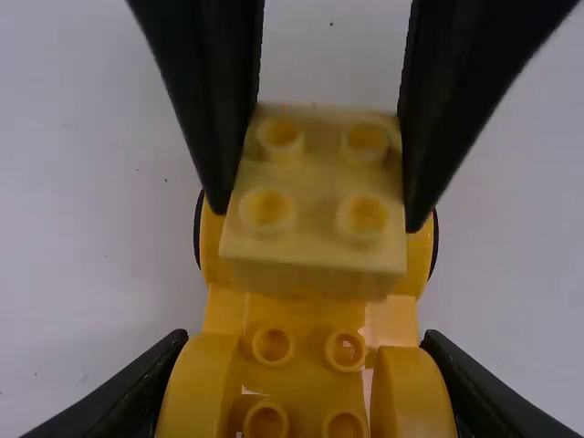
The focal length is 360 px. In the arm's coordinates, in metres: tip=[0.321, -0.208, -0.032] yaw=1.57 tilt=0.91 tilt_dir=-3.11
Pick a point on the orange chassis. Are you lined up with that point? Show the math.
Orange chassis: at (308, 363)
Spot straight below the gripper: (301, 351)
Error right in the picture ≈ 0.003 m
Error up in the picture ≈ -0.004 m
Picture right, in the arm's axes = (cos(yaw), sin(yaw)) = (cos(1.57), sin(1.57)) = (0.001, 1.000)
Picture up, in the arm's axes = (-sin(yaw), cos(yaw)) = (-1.000, 0.001)
Move = error right · picture right + error up · picture up = 0.003 · (0.001, 1.000) + (-0.004) · (-1.000, 0.001) = (0.004, 0.003) m
New position = tip + move = (0.321, -0.208) + (0.004, 0.003) = (0.325, -0.205) m
Length of the move = √(0.004² + 0.003²) = 0.005 m
Lined up (within 0.02 m)? 0.005 < 0.02, so yes
